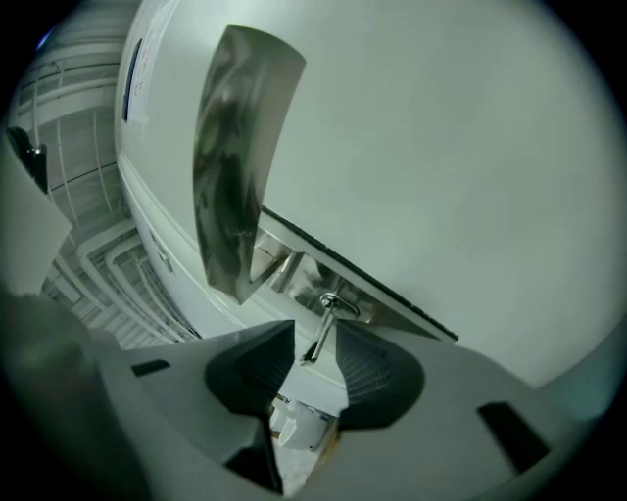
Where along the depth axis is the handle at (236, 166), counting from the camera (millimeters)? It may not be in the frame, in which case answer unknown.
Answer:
39 mm.
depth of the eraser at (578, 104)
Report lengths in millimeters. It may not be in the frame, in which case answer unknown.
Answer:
unknown
